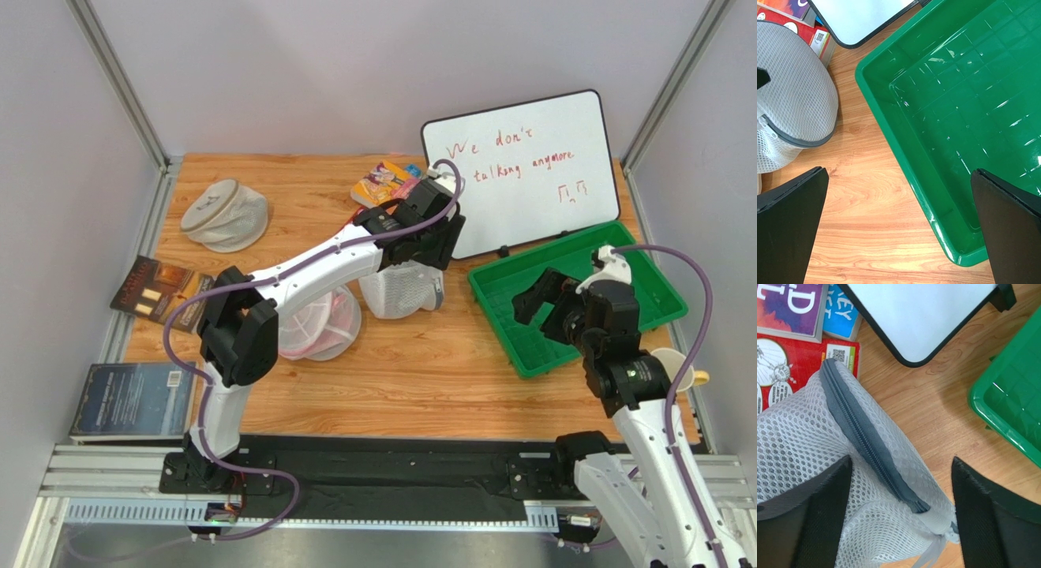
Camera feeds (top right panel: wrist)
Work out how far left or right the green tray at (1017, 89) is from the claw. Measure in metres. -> Right: 0.131 metres.
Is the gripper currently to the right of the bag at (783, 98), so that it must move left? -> Yes.
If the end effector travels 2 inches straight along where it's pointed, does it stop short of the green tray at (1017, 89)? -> Yes.
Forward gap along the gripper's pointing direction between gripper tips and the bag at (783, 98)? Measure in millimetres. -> 136 millimetres.
